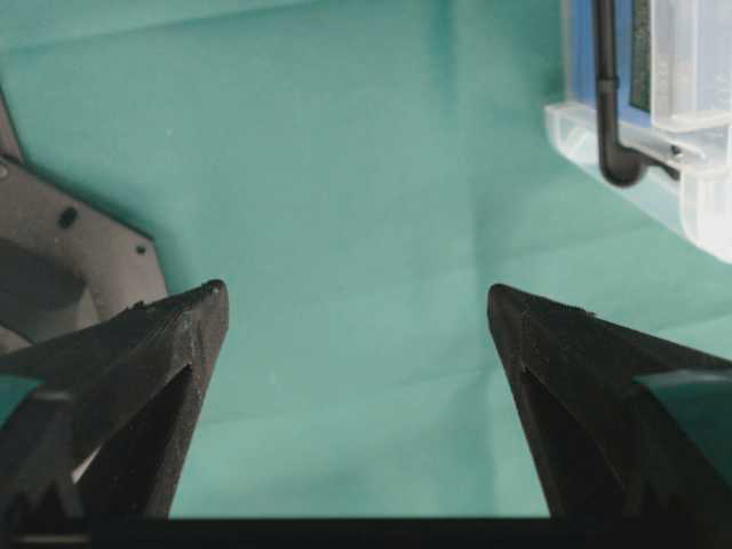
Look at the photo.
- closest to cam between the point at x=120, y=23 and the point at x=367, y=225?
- the point at x=120, y=23
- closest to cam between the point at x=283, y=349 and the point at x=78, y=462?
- the point at x=78, y=462
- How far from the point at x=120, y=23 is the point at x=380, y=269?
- about 7.7 inches
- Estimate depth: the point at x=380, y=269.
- about 17.3 inches
